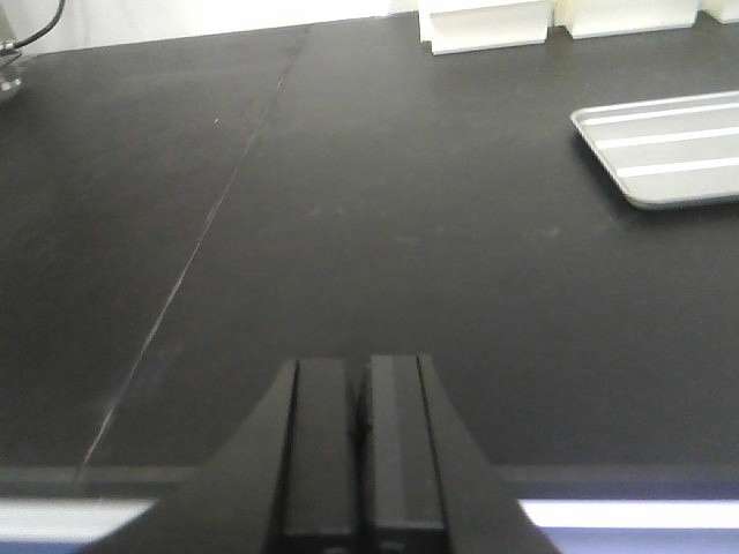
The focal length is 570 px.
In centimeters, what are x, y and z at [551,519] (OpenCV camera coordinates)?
(7.5, 10.4, 22.4)

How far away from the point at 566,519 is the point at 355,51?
0.628 meters

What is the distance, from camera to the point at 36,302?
377 millimetres

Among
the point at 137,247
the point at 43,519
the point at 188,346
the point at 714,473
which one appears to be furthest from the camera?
the point at 137,247

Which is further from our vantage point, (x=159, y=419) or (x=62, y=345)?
(x=62, y=345)

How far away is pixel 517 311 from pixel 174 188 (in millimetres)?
310

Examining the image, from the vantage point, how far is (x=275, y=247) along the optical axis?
0.392 metres

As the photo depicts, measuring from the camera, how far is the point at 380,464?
8.3 centimetres

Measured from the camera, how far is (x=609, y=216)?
369 mm

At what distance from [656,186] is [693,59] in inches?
10.00

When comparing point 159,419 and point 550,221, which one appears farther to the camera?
point 550,221

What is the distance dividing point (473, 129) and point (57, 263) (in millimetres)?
349

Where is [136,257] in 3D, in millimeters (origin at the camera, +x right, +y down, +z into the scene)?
(-158, 4, 405)

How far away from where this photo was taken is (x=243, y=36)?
0.865 m

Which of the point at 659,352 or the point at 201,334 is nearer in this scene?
the point at 659,352

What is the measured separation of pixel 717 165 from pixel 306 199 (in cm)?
29.1

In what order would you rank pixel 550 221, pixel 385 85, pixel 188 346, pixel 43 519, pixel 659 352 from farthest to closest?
pixel 385 85
pixel 550 221
pixel 188 346
pixel 659 352
pixel 43 519

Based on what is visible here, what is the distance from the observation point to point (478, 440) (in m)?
0.253

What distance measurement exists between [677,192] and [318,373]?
1.153 ft

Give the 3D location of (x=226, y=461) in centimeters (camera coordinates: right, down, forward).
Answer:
(-1.9, 3.0, 8.2)

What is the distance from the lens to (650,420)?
250 mm

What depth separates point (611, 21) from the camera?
0.630m

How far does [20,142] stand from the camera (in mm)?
614
